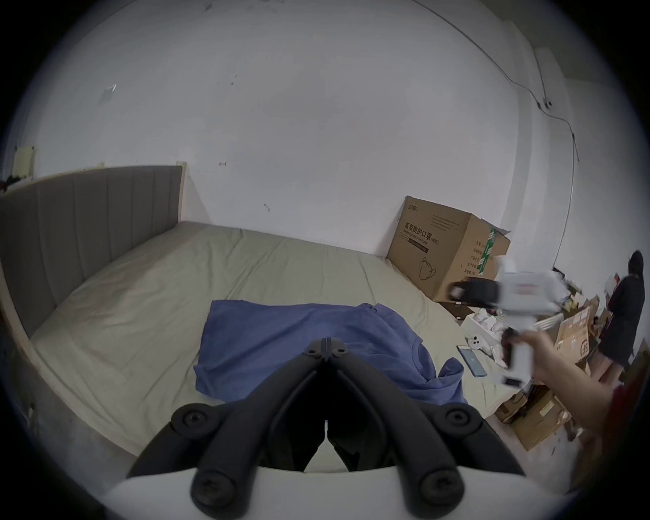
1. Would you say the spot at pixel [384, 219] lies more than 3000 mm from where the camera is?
No
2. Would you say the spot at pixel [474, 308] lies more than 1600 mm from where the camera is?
No
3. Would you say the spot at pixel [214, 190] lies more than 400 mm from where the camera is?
Yes
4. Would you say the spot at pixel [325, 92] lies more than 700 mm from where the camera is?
Yes
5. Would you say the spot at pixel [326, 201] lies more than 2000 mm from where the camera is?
No
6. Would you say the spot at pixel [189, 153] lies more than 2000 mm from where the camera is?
No
